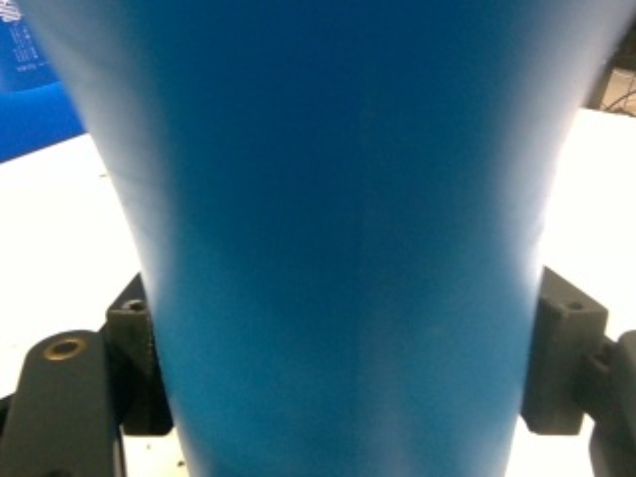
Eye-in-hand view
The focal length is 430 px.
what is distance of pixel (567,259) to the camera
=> Roughly 7.8 inches
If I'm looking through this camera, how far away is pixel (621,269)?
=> Roughly 7.5 inches
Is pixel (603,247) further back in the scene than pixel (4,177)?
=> No
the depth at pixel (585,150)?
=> Roughly 10.9 inches
